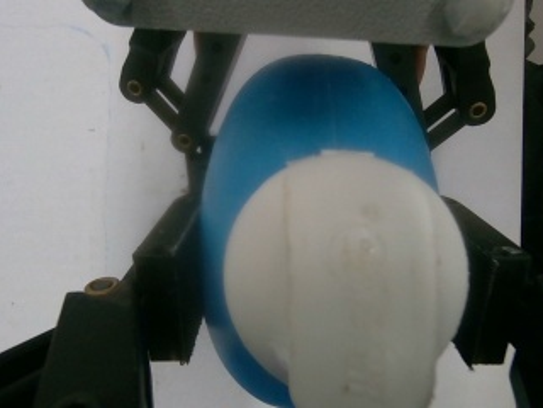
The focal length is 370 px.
the cap seen at (345, 272) distance from lens - 5.1 cm
farther from lens, point (540, 94) or point (134, 135) - point (540, 94)
point (109, 148) vs point (123, 339) nearer camera - point (123, 339)
depth of point (7, 189) - 27.0 cm
d(point (279, 323), the cap seen at (345, 272)) - 1.6 cm
point (279, 323) z distance from camera - 6.0 cm
depth of point (240, 199) - 7.2 cm
dist point (109, 148) to point (123, 339) - 23.7 cm
